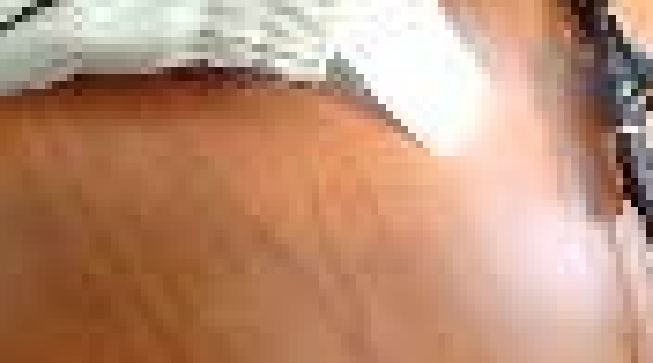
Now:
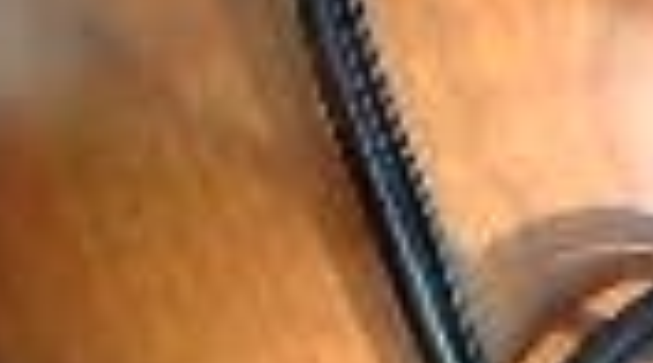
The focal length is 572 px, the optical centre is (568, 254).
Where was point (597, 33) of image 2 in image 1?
out of view
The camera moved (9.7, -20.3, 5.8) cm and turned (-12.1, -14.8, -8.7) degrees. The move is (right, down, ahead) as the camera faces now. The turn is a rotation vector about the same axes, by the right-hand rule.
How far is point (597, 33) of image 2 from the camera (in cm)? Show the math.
Match in image 1: out of view, so can't triangulate
Estimated depth: about 14.7 cm
